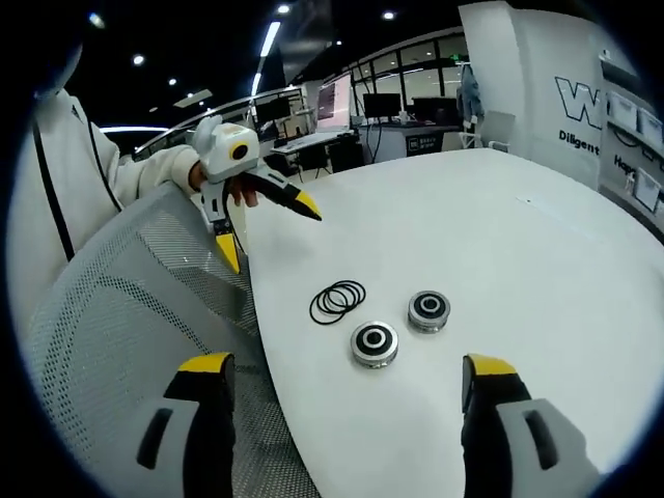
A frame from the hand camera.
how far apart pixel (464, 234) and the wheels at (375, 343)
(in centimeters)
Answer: roughly 23.5 centimeters
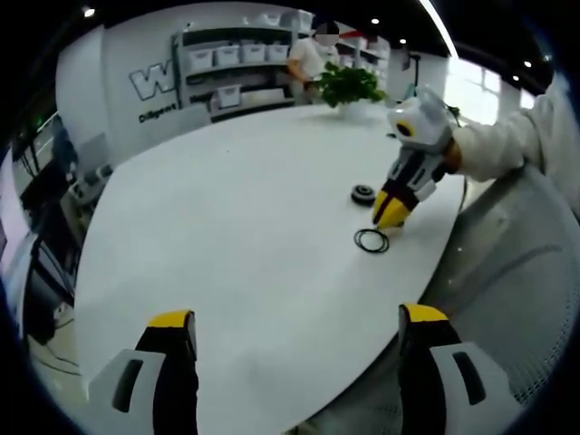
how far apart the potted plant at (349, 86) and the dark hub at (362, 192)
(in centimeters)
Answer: roughly 68.6 centimeters
